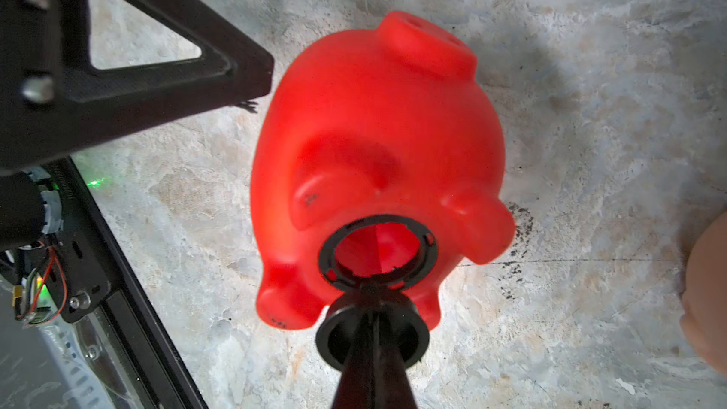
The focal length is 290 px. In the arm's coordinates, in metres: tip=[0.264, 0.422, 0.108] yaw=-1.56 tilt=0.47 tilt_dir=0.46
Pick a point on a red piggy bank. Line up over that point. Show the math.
Red piggy bank: at (399, 123)
Spot straight below the gripper: (401, 243)
Gap right in the picture: about 0.010 m
Gap up in the picture: about 0.064 m
Picture right, in the arm's axes = (cos(yaw), sin(yaw)) = (cos(-1.56), sin(-1.56)) = (0.011, -1.000)
Picture up, in the arm's axes = (-sin(yaw), cos(yaw)) = (1.000, 0.011)
Move = gap right * picture right + gap up * picture up = 0.010 * (0.011, -1.000) + 0.064 * (1.000, 0.011) = (0.064, -0.009) m
Target = tip + move = (0.264, 0.422) + (0.064, -0.009) = (0.328, 0.413) m
Distance to move = sqrt(0.064^2 + (-0.009)^2) = 0.065 m
Already lined up (within 0.02 m)? 0.065 >= 0.02, so no
